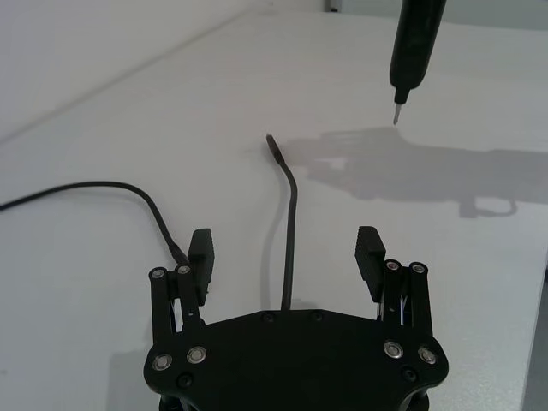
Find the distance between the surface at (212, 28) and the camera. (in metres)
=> 0.609 m
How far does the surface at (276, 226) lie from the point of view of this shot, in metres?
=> 0.252 m
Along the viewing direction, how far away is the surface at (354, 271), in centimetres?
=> 21.7 cm
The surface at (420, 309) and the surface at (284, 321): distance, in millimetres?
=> 54 mm
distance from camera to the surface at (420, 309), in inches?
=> 5.0 in
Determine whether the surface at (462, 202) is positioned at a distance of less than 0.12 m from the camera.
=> No
